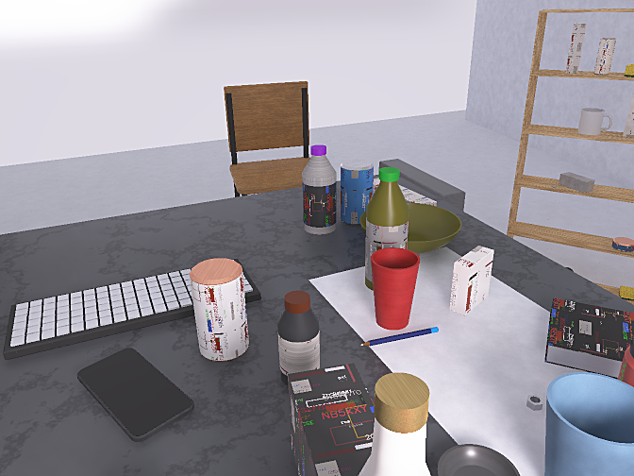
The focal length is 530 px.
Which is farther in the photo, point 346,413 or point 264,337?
point 264,337

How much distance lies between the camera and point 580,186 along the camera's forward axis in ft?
7.26

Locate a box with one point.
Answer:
(471, 280)

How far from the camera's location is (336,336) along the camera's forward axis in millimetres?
731

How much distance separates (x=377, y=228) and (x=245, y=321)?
245mm

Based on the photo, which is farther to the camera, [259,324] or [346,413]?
[259,324]

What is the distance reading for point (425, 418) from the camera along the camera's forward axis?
11.46 inches

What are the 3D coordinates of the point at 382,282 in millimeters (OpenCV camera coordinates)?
(88, 60, 709)

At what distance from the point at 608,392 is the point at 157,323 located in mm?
569

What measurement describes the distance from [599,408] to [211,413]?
0.40 m

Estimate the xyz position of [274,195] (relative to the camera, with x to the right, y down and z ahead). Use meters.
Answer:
(-0.102, -0.101, 1.247)

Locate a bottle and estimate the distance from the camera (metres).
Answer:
[298, 335], 0.604 metres

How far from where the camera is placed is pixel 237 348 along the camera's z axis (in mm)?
680

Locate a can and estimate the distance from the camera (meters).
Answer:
[355,189], 1.039 meters

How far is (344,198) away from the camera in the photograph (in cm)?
105.9

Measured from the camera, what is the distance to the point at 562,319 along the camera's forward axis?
71.1 cm

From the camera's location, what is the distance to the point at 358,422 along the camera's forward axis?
1.484 feet

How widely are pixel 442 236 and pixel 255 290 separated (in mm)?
380

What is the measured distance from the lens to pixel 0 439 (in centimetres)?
56.9

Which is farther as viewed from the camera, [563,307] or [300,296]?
[563,307]
